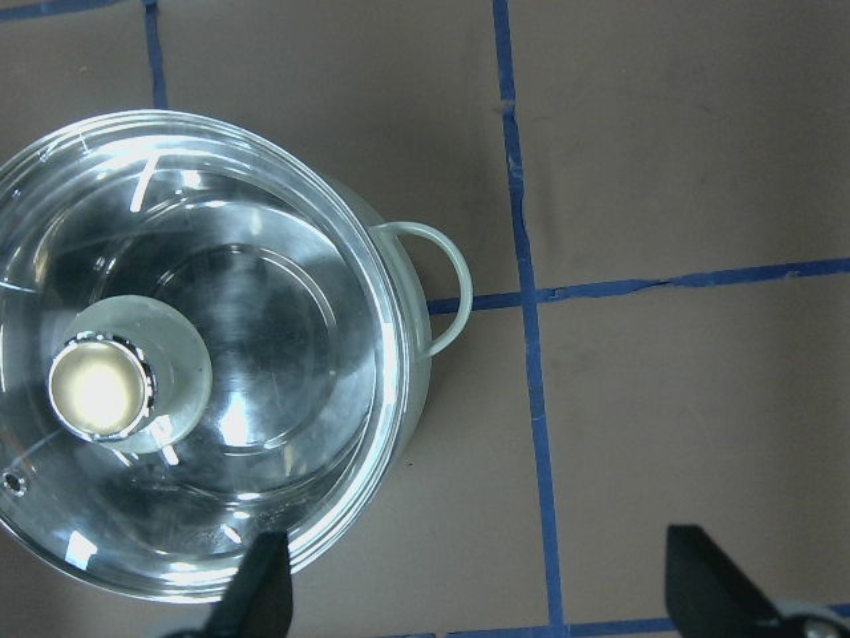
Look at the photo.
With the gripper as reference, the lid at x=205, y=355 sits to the left.
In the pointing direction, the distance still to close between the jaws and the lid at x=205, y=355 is 117 mm.
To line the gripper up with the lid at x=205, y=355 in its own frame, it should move 112 mm to the left and 32 mm up.
